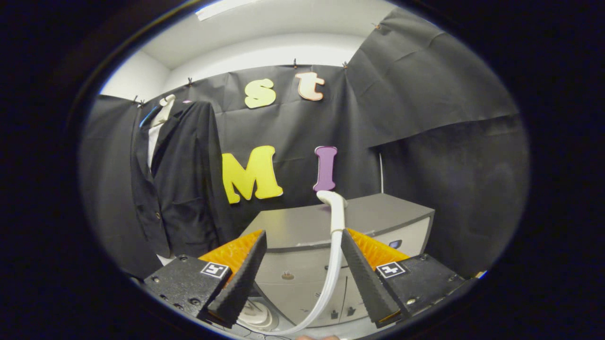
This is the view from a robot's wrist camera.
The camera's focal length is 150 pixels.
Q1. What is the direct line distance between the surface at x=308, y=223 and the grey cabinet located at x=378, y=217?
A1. 20.0 cm

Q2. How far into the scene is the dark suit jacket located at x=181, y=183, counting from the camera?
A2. 32.0 cm

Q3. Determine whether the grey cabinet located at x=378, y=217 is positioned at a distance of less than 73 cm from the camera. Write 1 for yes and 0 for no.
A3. 1

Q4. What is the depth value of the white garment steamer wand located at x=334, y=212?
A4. 36.9 cm

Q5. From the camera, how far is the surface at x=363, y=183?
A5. 88.5 cm

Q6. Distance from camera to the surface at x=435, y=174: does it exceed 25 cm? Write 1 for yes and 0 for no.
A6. 1

